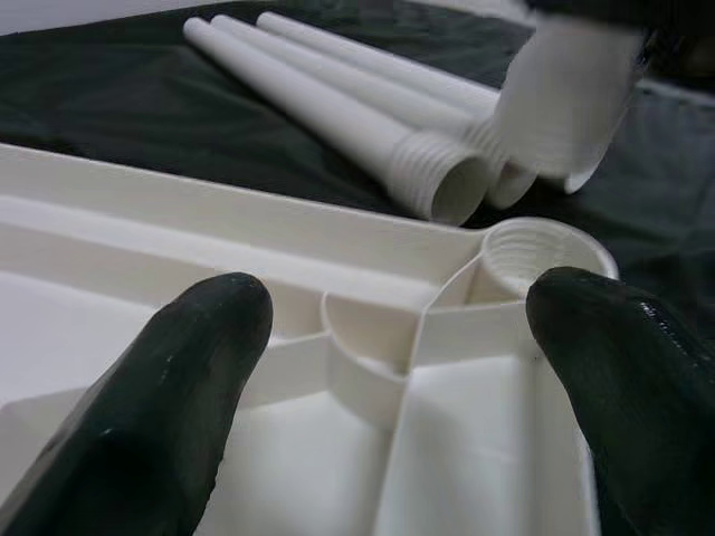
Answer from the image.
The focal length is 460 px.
How far is the spot at (606, 450) from where the picture was taken?
[a] 3.7 cm [b] 7.3 cm [c] 0.9 cm [d] 1.8 cm
=> b
How far away from the viewer does the spot at (80, 274) sit?
[a] 66.1 cm [b] 18.2 cm [c] 126.0 cm [d] 34.7 cm
=> b
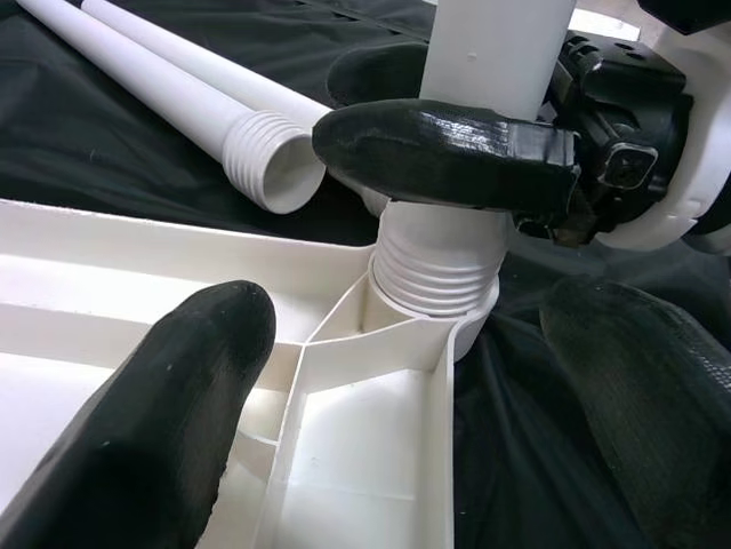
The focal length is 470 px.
How far is the spot at (89, 49) from where the picture was taken?
[a] 44.5 cm [b] 29.4 cm
=> b
How far away from the viewer does the spot at (125, 334) sit?
[a] 14.3 cm [b] 26.2 cm [c] 7.9 cm
=> a
